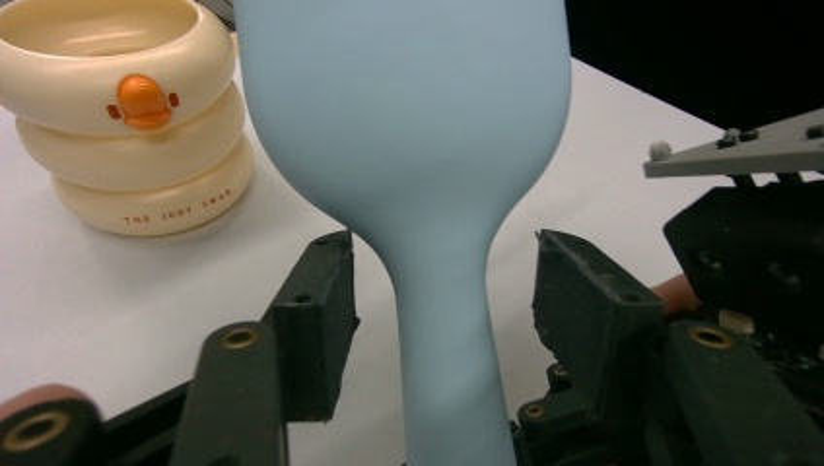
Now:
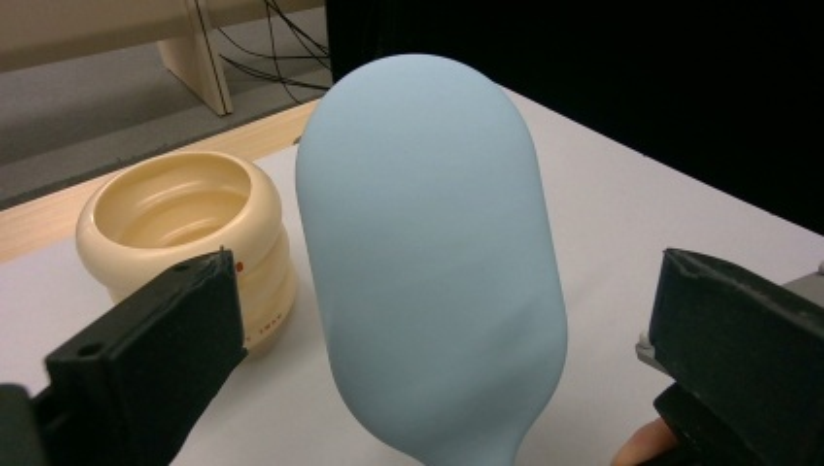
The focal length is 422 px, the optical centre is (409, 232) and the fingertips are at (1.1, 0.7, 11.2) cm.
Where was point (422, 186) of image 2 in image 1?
out of view
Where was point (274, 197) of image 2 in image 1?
[228, 42]
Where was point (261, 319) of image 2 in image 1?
[205, 190]
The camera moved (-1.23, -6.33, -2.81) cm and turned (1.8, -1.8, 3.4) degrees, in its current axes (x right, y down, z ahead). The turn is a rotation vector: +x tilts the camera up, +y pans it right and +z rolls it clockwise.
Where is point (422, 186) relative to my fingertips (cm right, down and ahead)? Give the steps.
Match in image 1: out of view, so can't triangulate
Depth by eye ≈ 11.2 cm
Right of the camera = (x − centre x) × depth ÷ focal length = (422 − 409) × 11.2 ÷ 422 = 0.3 cm
Down from the camera = (y − centre y) × depth ÷ focal length = (186 − 232) × 11.2 ÷ 422 = -1.2 cm
From the fingertips = (right, down, depth) − fingertips = (0.3, -1.2, 11.2) − (1.1, 0.7, 11.2) = (-0.8, -1.9, 0.0) cm
Is that point where the fingertips would close? maybe
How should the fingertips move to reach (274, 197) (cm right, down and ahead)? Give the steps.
Match in image 1: (228, 42)
Lens distortion: small
With the camera's turn undone = (228, 42) rotated by (-1.8, 1.8, -3.4) degrees = (235, 70)
Disparity in y = 70 − 197 = -127 px
Pixels from centre = 70 − 232 = -162 px
Depth = (focal length × move down − pixels from centre × move ahead) ÷ disparity = (422 × (-6.33) − (-162) × (-2.81)) ÷ (-127) = (-2671.26 − 455.22) ÷ (-127) = -3126.48 ÷ (-127) = 24.6 cm
Right of the camera = (x − centre x) × depth ÷ focal length = (274 − 409) × 24.6 ÷ 422 = -7.9 cm
Down from the camera = (y − centre y) × depth ÷ focal length = (197 − 232) × 24.6 ÷ 422 = -2.0 cm
From the fingertips = (right, down, depth) − fingertips = (-7.9, -2.0, 24.6) − (1.1, 0.7, 11.2) = (-9.0, -2.7, 13.4) cm
Is that point where the fingertips would close? no
